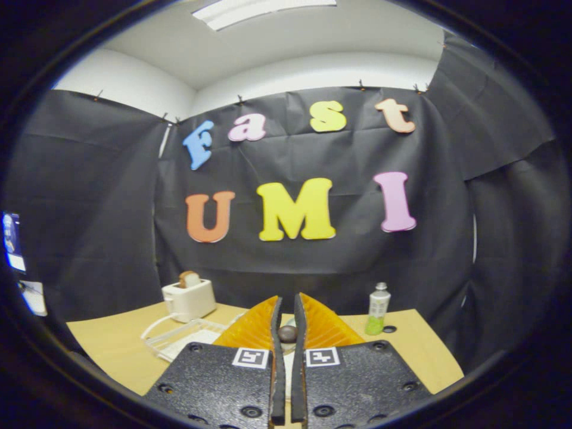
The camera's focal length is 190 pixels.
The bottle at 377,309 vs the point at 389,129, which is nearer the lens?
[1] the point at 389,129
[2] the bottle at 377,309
[2] the bottle at 377,309
